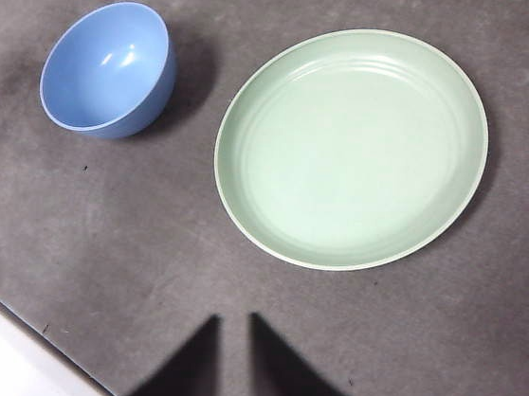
- need width of the plate
- 20.3 centimeters
- For this photo, is the bowl or the plate closer to the camera?
- I'd say the plate.
